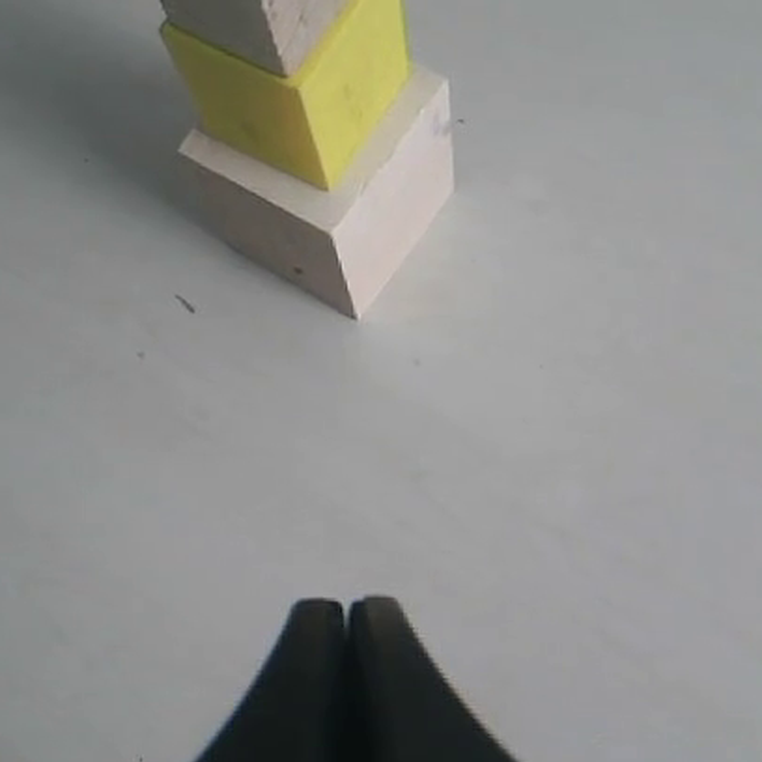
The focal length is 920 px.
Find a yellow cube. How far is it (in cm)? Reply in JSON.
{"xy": [303, 122], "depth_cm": 31.6}
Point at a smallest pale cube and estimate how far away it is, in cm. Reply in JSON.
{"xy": [340, 241], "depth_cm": 35.9}
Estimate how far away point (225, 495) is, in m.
0.403
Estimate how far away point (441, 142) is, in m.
0.389
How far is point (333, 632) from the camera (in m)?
0.105
